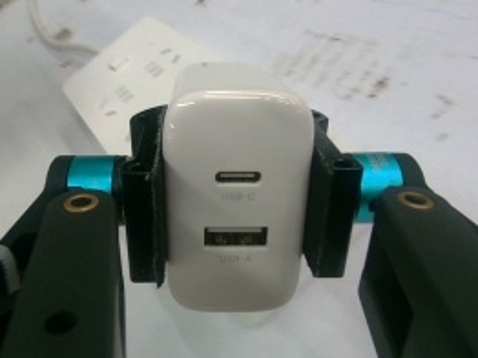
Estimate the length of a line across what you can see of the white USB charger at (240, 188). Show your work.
True size ≈ 3.2 cm
Opposite edges: (168, 188), (307, 188)
Size in pixels = 307 − 168 = 139 px
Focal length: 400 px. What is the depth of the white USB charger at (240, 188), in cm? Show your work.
Distance = focal length × true size / size in pixels = 400 × 3.2 / 139 = 9.2 cm
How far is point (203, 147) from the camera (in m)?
0.09
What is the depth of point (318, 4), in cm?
27.3
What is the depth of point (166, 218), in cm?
9.5
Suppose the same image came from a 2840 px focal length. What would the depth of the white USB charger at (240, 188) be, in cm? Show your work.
Distance = focal length × true size / size in pixels = 2840 × 3.2 / 139 = 65.4 cm
